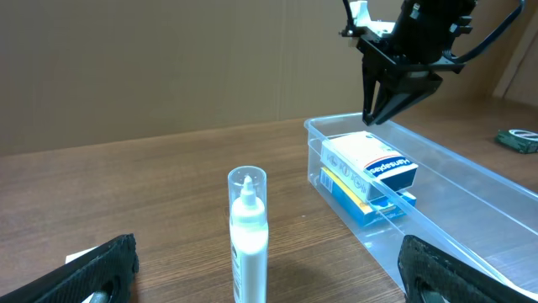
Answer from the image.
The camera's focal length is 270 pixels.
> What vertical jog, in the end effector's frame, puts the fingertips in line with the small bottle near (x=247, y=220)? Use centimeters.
down: 5
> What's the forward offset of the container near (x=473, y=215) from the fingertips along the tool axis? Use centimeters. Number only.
21
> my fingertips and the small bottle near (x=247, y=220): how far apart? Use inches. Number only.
4
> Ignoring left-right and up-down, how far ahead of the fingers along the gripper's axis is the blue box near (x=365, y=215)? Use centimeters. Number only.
18
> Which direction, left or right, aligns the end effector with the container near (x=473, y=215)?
right
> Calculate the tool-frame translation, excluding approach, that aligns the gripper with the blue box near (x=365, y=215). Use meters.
right: 0.11, down: 0.13
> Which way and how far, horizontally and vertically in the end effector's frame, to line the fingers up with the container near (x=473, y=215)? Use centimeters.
right: 27, down: 16
